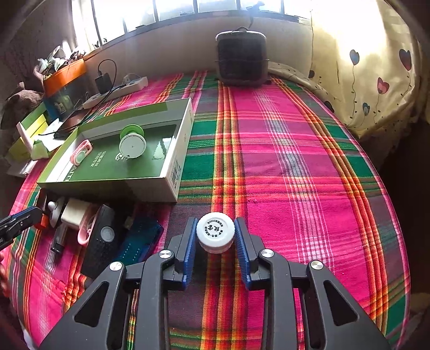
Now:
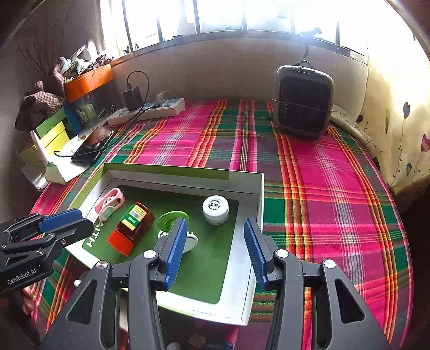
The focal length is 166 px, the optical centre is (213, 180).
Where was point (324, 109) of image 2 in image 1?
[259, 60]
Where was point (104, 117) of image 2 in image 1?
[80, 106]
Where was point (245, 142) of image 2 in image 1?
[191, 95]
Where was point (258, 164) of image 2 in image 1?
[198, 105]
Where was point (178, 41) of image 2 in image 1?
[140, 31]
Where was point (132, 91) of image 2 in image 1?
[103, 77]
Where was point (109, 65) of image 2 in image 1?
[82, 59]
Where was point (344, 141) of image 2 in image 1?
[288, 87]
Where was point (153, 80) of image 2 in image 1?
[119, 65]
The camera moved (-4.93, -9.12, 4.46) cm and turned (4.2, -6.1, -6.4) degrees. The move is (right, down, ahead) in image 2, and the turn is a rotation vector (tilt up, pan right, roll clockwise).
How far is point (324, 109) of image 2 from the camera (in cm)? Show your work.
Same point in image 1: (259, 60)
Lens distortion: too large to triangulate
Depth by eye ≈ 22.9 cm
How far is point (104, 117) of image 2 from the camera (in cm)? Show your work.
Same point in image 1: (80, 106)
Lens distortion: too large to triangulate
Depth by eye ≈ 52.9 cm
